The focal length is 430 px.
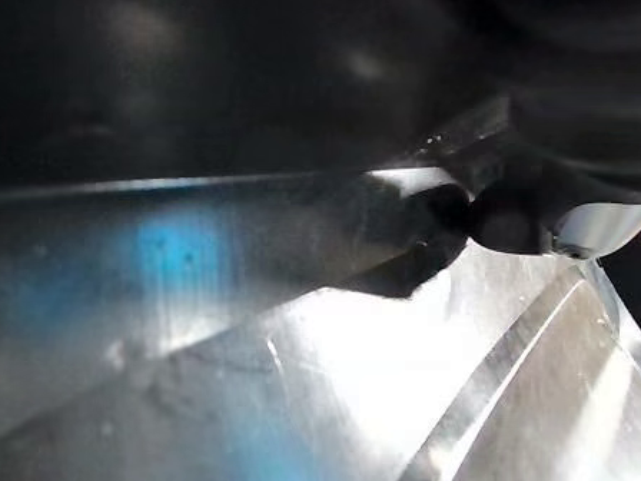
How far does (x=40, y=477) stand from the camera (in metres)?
0.038

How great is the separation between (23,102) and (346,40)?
0.126 ft

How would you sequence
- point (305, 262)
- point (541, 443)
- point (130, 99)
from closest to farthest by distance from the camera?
point (130, 99) → point (305, 262) → point (541, 443)

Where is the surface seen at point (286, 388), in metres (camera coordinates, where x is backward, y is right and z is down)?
(-0.056, -0.004, 0.020)

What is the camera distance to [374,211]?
87mm

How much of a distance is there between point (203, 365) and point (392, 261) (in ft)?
0.154

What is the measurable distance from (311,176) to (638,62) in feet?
0.155

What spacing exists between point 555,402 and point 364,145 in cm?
8.2

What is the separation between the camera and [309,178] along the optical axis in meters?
0.076

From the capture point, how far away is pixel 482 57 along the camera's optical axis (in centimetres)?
6.4

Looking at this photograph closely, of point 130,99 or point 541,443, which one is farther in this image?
point 541,443

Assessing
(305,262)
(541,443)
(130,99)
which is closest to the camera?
(130,99)

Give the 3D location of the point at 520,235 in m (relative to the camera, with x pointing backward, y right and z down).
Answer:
(-0.100, 0.047, -0.001)

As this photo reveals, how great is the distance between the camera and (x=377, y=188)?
8.9 cm

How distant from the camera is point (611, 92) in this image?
0.158ft

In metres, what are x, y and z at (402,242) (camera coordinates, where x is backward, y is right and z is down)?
(-0.091, 0.017, 0.001)

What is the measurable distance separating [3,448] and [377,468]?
0.045 metres

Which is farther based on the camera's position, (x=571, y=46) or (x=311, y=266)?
(x=311, y=266)

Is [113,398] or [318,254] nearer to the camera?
[113,398]

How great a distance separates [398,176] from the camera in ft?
0.306

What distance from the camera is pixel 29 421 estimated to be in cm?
4.0

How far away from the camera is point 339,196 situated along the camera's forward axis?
81 millimetres
